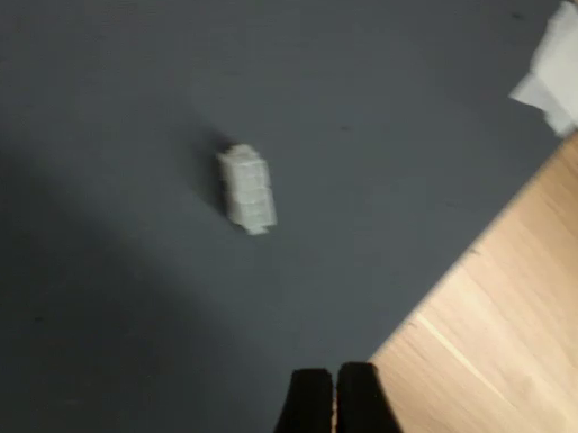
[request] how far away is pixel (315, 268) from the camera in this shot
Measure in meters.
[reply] 0.27 meters
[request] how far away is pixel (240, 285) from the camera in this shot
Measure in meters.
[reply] 0.26 meters
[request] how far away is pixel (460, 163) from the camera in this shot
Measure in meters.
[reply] 0.28 meters
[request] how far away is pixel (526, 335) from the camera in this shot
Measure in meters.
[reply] 0.30 meters
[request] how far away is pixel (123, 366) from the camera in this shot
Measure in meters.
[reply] 0.26 meters
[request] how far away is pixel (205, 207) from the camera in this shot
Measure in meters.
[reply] 0.25 meters
